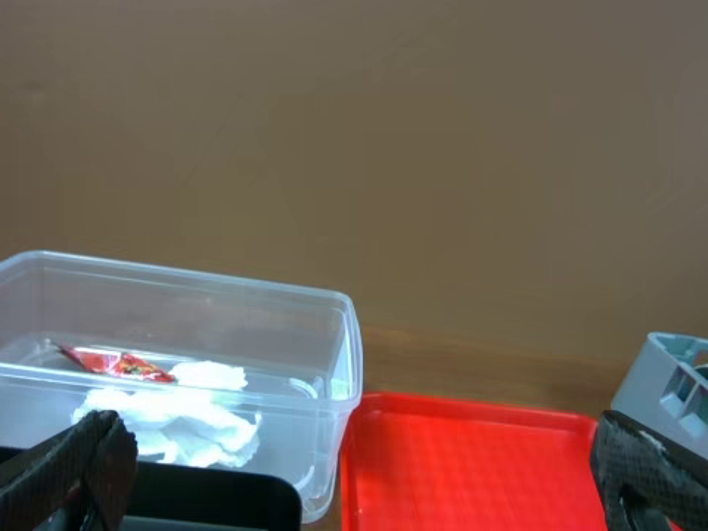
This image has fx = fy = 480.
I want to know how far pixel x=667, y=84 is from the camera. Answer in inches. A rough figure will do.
22 inches
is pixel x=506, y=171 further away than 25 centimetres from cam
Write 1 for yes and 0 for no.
1
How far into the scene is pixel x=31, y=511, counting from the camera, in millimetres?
69 millimetres
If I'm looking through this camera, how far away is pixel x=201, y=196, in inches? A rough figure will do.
24 inches
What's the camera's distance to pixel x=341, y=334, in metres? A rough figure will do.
0.47 metres
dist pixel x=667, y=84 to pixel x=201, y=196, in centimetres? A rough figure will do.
58 centimetres
